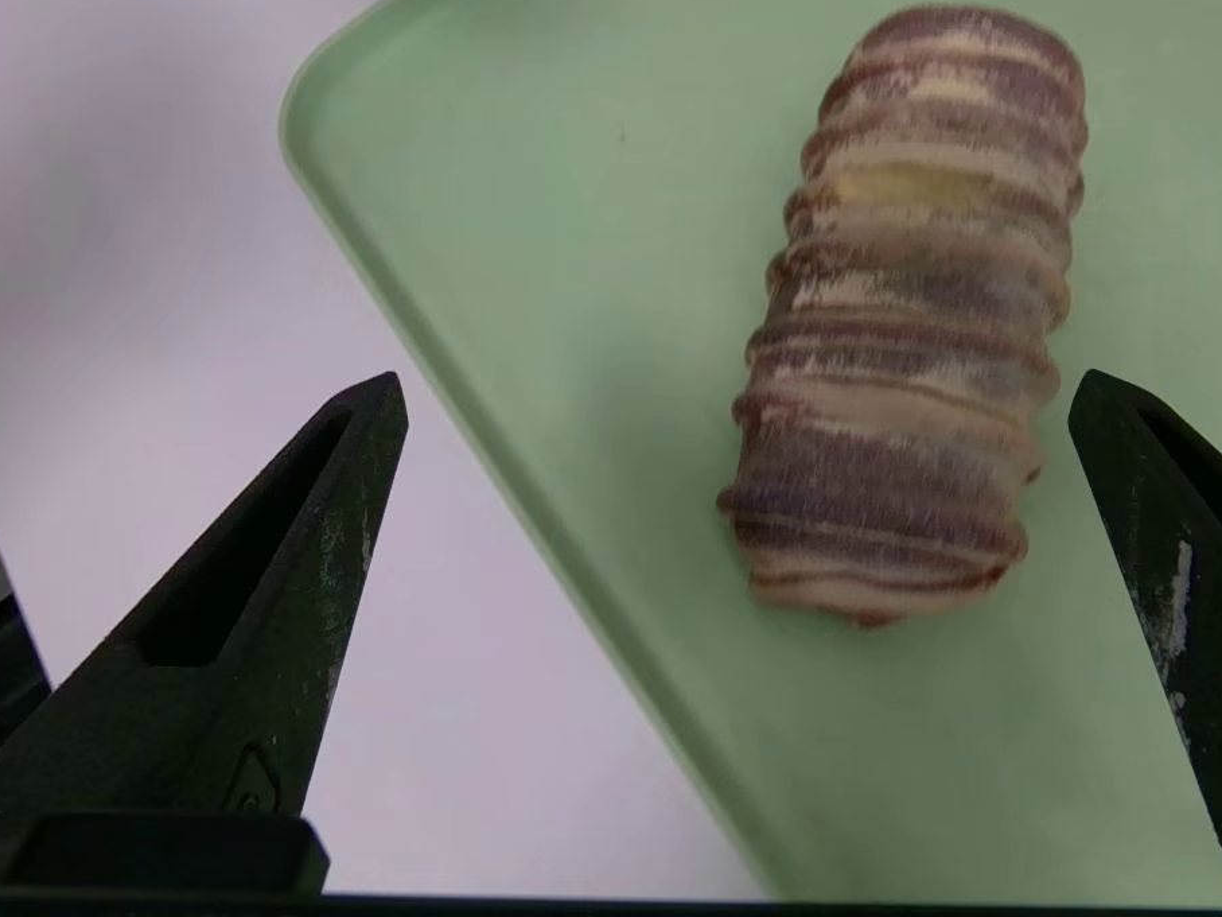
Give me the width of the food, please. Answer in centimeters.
6
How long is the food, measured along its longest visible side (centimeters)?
15
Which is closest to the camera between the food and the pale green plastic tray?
food
